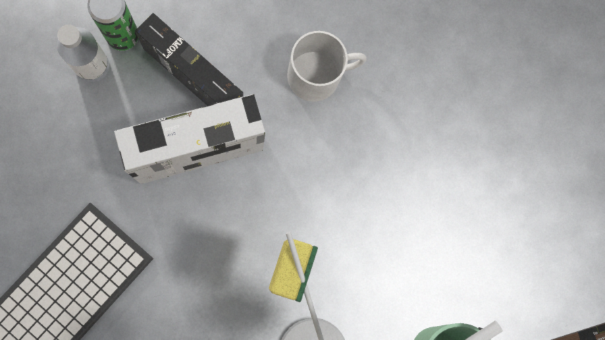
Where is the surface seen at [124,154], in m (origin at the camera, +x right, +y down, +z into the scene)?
(-0.242, -0.021, 0.930)

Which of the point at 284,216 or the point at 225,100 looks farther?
the point at 284,216

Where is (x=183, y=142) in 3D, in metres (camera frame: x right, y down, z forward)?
(-0.162, -0.037, 0.939)

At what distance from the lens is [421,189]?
3.639 ft

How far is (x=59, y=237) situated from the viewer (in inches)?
40.94

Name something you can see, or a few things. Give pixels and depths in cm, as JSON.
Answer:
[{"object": "mug", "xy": [319, 65], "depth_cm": 112.1}, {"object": "box", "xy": [191, 139], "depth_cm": 94.0}, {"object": "bottle", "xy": [82, 53], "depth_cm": 98.2}, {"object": "can", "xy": [114, 23], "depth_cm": 98.2}]

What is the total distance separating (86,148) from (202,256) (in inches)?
9.80

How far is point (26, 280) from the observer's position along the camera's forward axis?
40.32 inches

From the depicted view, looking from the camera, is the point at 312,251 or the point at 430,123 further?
the point at 430,123

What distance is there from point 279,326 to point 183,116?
360 millimetres

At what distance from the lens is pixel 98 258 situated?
103.7 centimetres

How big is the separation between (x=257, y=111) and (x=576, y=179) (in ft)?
1.82

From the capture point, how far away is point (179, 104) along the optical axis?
1.10 metres

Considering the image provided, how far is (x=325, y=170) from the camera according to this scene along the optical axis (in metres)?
1.10

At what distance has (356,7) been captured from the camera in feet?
3.76

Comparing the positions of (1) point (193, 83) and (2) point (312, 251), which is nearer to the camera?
(2) point (312, 251)

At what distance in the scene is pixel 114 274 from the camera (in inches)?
40.88

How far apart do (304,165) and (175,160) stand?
0.741 ft
